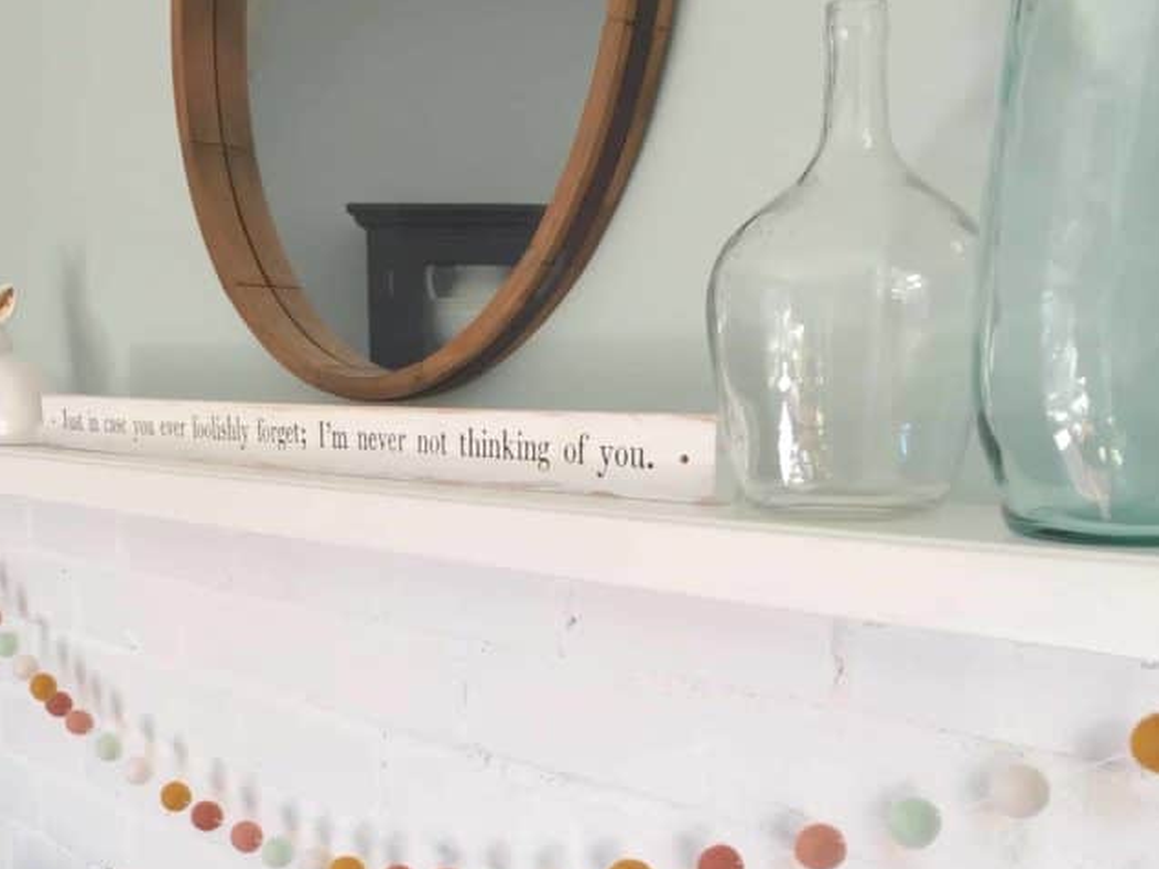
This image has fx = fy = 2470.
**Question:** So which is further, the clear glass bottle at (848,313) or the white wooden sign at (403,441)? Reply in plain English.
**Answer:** The white wooden sign is the farther one.

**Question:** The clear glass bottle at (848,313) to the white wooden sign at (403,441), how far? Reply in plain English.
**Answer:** roughly 1.2 ft

